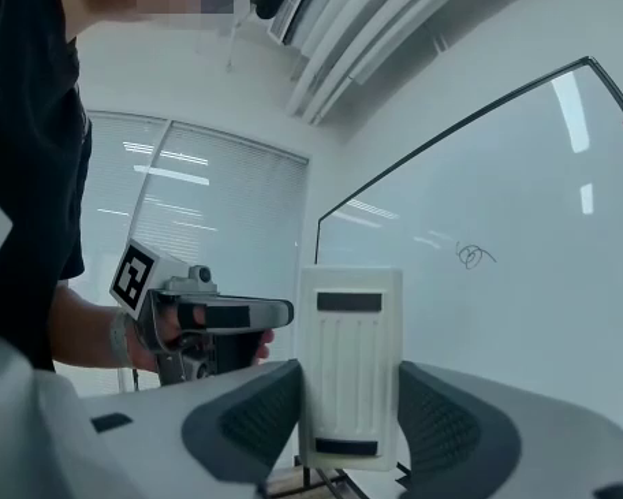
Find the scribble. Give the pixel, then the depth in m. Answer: (474,256), 0.33 meters
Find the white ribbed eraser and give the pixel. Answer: (351,362)
